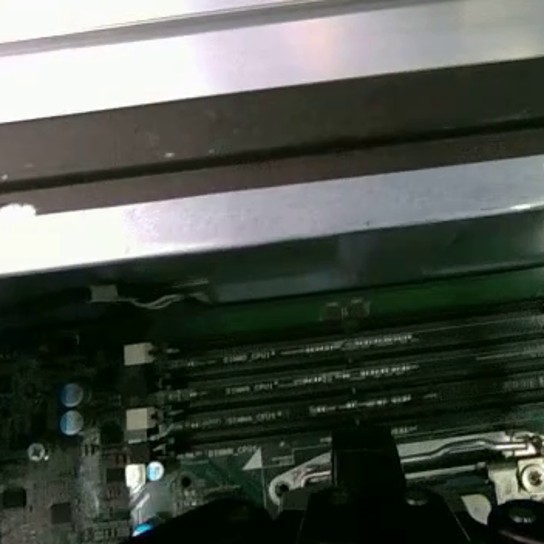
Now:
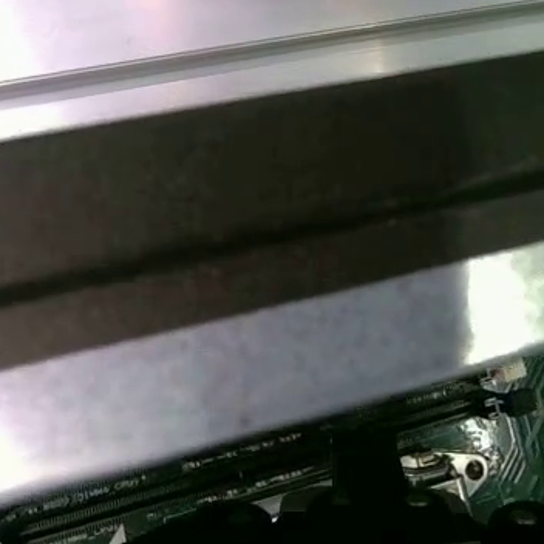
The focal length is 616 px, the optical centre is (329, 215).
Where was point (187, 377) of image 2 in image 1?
[343, 202]
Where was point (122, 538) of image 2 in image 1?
[258, 461]
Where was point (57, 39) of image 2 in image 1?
[243, 66]
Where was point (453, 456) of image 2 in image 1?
out of view
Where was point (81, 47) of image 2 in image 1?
[260, 72]
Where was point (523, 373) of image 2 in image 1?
out of view
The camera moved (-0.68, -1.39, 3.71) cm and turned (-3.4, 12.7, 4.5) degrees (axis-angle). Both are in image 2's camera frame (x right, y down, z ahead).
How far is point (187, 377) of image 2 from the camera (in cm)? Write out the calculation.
Match in image 1: (343, 202)
Lens distortion: small
Without the rotation = (343, 202) rotated by (3.4, -12.7, -4.5) degrees = (202, 169)
Shift in y = 169 - 377 = -208 px
Pixels from centre = 169 - 215 = -46 px
Depth = (focal length · move down - pixels from centre · move ahead) / shift = (616 · (-1.39) - (-46) · 3.71) / (-208) = (-856.24 - (-170.66)) / (-208) = -685.58 / (-208) = 3.3 cm
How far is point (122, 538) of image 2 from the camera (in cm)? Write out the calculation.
Match in image 1: (258, 461)
Lens distortion: small
Without the rotation = (258, 461) rotated by (3.4, -12.7, -4.5) degrees = (136, 440)
Shift in y = 440 - 538 = -98 px
Pixels from centre = 440 - 215 = 225 px
Depth = (focal length · move down - pixels from centre · move ahead) / shift = (616 · (-1.39) - 225 · 3.71) / (-98) = (-856.24 - 834.75) / (-98) = -1690.99 / (-98) = 17.3 cm
